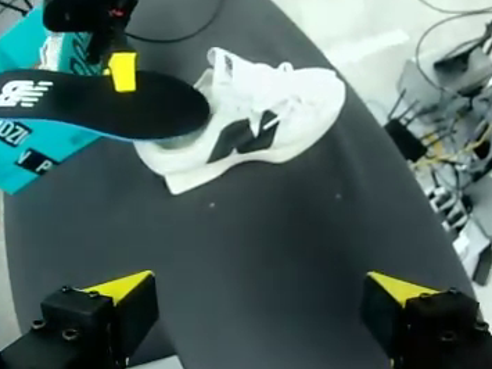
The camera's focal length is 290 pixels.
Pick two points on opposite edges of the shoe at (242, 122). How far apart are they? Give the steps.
True span: about 21.5 cm
Endpoints: (189, 189), (289, 65)
Apparent span = sqrt((289 - 189)^2 + (189 - 65)^2) = 159 px
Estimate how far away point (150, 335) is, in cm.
32.0
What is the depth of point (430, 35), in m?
1.49
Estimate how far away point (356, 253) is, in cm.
33.9
